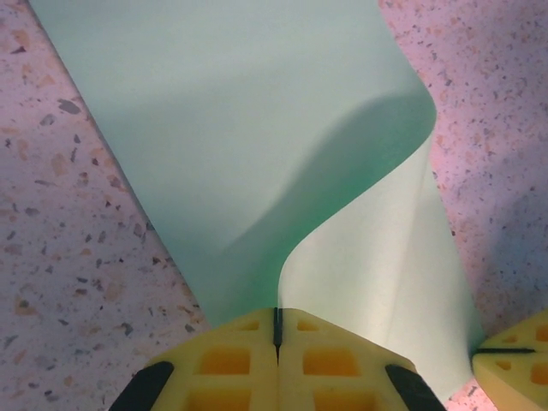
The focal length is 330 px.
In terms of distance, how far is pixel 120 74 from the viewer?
0.287ft

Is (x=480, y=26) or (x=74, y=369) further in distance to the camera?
(x=480, y=26)

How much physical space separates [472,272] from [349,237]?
0.222 feet

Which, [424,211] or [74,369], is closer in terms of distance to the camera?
[74,369]

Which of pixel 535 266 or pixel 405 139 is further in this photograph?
pixel 535 266

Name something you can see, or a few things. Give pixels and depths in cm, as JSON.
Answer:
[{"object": "paper", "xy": [240, 128], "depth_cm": 10.0}]

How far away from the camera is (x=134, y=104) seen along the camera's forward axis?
0.09m

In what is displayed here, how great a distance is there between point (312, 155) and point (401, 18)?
2.39 inches

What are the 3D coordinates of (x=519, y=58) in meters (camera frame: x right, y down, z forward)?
(0.104, -0.062, 0.140)

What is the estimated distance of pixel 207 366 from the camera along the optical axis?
6.9 cm

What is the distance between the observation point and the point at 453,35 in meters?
0.13

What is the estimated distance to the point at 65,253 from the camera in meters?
0.09

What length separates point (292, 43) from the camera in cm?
10.4

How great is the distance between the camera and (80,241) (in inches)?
3.42

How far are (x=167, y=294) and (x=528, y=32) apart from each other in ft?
0.58

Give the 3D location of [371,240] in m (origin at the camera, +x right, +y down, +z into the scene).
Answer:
(0.033, 0.012, 0.112)

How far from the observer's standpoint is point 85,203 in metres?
0.09

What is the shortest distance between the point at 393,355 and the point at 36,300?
0.283 ft
